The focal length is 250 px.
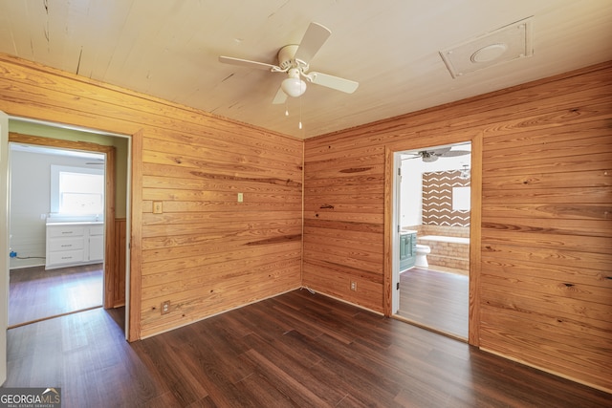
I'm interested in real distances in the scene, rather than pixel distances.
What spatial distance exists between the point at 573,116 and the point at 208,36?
2818mm

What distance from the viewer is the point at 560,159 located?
2.02 m

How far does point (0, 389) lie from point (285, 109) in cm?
328

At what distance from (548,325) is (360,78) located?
2591mm

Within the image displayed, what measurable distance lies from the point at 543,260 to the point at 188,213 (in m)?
3.43

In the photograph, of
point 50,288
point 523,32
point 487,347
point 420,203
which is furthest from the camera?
point 420,203

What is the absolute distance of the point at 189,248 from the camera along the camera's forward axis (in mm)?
2824

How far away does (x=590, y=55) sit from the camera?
1.78 m

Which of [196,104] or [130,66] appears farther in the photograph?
[196,104]

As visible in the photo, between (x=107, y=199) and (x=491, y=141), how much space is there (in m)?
4.52

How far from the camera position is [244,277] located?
3.33 m

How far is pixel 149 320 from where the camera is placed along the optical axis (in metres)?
2.55

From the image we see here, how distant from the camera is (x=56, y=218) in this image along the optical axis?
5285mm

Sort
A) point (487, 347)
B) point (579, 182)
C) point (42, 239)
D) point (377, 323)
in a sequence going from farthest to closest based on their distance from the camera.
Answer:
point (42, 239) → point (377, 323) → point (487, 347) → point (579, 182)

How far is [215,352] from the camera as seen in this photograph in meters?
2.33

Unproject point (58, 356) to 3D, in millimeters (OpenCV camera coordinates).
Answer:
(-2195, 1358, 2199)

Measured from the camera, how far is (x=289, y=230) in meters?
3.90

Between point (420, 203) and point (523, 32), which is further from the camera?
point (420, 203)

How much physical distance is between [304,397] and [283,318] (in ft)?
4.00

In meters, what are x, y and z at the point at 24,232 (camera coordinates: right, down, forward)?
(-5.61, 0.57, 4.94)

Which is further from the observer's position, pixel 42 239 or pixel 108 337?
pixel 42 239

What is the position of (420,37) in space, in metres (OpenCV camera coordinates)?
(0.73, -1.07, 1.59)

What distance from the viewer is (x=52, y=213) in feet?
17.3
